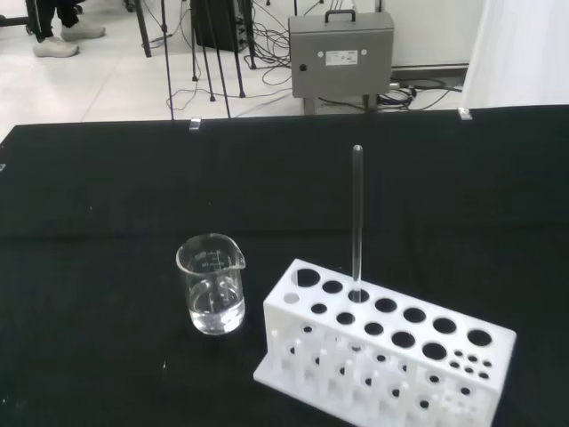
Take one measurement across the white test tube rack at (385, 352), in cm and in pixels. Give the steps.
Physical size ≈ 22.9 cm
Edge pixels: (265, 321), (499, 399)
Size in the image = sqrt((499 - 265)^2 + (399 - 321)^2) = 247 px
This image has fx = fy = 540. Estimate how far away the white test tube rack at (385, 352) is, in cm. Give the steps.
Depth = focal length * physical size / size in the image = 540 * 22.9 / 247 = 50.1 cm
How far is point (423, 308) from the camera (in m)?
0.525
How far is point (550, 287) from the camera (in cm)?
66.4
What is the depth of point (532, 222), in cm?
76.0
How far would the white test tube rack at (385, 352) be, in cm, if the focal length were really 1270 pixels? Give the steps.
Depth = focal length * physical size / size in the image = 1270 * 22.9 / 247 = 117.7 cm
